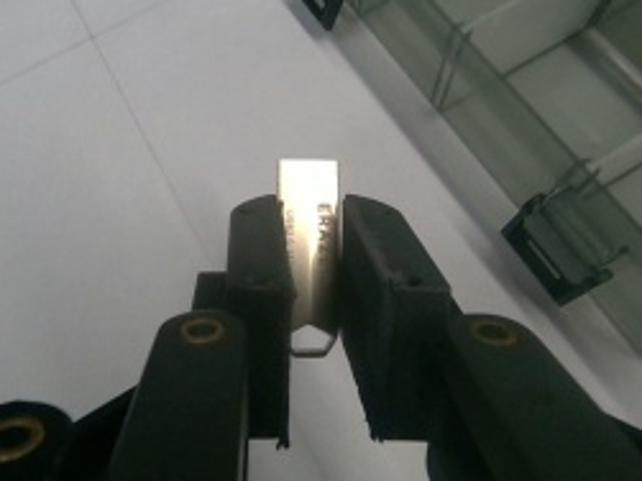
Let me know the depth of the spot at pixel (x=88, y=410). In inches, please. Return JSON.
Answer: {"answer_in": 6.4}
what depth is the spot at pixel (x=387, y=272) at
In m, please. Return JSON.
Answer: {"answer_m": 0.078}
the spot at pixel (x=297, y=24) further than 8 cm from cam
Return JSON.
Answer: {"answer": true}
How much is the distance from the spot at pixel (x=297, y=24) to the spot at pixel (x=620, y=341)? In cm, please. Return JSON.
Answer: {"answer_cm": 14.7}
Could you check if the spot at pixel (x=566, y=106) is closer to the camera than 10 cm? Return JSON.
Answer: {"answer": false}
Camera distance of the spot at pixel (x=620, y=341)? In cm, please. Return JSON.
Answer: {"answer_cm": 16.6}
